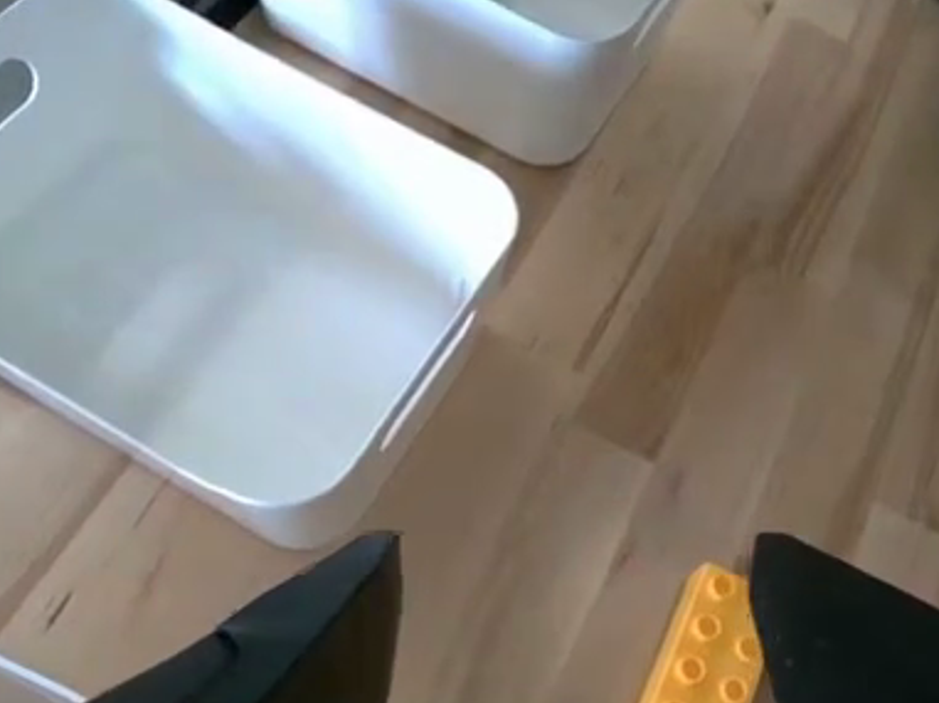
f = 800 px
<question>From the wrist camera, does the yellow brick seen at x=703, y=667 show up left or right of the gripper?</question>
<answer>The answer is right.</answer>
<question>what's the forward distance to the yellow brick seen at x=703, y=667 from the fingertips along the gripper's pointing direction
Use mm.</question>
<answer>About 129 mm along the axis.</answer>
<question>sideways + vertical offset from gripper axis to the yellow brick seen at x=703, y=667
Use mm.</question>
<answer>Go 52 mm right and 110 mm down.</answer>
